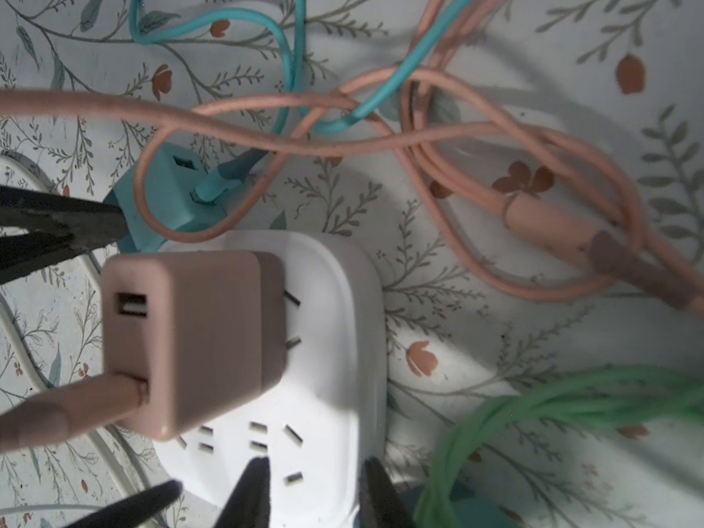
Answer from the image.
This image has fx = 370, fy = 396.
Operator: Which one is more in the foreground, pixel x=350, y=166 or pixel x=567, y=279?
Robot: Pixel x=567, y=279
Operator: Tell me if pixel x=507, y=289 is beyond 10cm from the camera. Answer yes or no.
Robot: Yes
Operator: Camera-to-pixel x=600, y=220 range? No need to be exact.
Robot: 11cm
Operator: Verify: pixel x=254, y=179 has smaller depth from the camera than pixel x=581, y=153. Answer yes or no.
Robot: No
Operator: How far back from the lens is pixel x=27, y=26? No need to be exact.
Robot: 23cm
